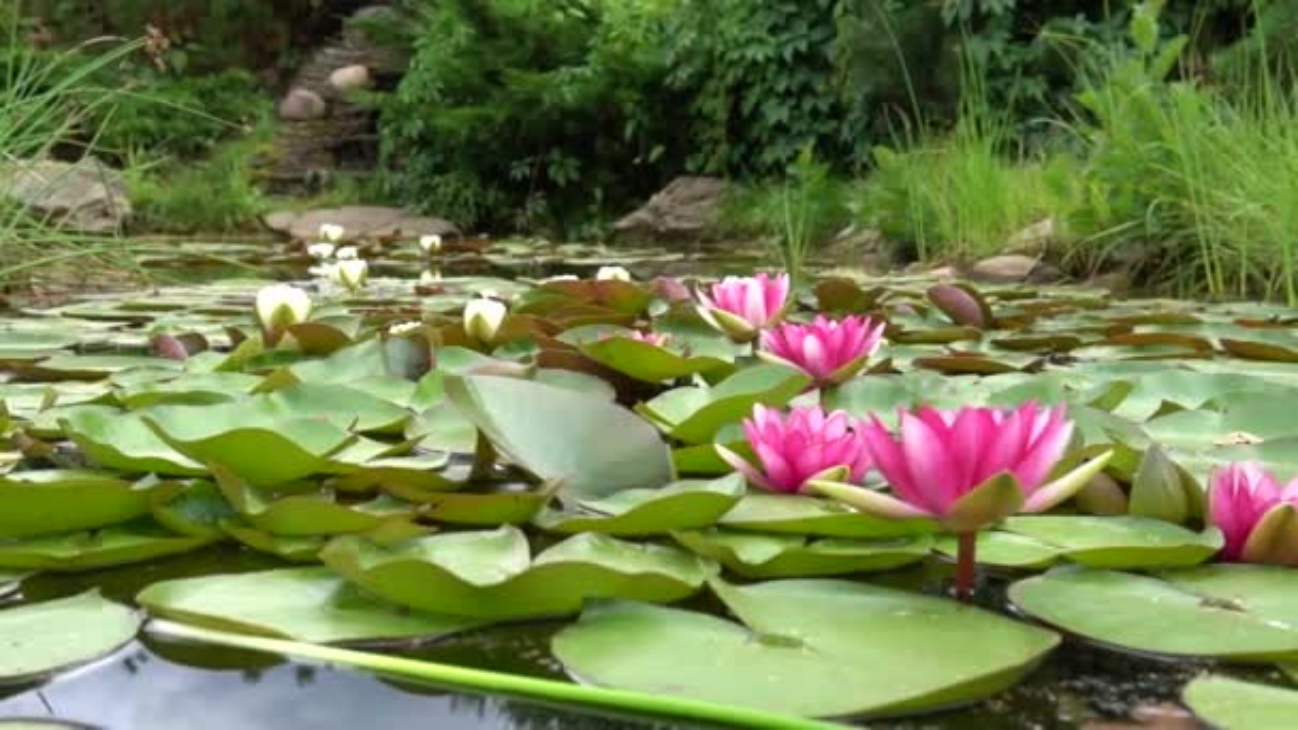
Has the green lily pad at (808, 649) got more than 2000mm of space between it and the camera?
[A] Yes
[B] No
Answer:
B
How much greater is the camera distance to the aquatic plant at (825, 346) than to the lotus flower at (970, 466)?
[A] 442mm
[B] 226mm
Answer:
A
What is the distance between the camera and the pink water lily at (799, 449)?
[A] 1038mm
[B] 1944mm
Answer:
A
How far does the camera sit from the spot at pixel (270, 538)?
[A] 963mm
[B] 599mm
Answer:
A
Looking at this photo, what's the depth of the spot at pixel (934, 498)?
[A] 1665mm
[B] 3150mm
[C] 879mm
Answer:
C
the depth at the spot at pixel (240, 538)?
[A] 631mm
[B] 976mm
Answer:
B
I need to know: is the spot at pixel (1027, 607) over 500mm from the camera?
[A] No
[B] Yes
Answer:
B
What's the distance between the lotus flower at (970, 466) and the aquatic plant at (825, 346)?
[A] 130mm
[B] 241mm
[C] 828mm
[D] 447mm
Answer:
D
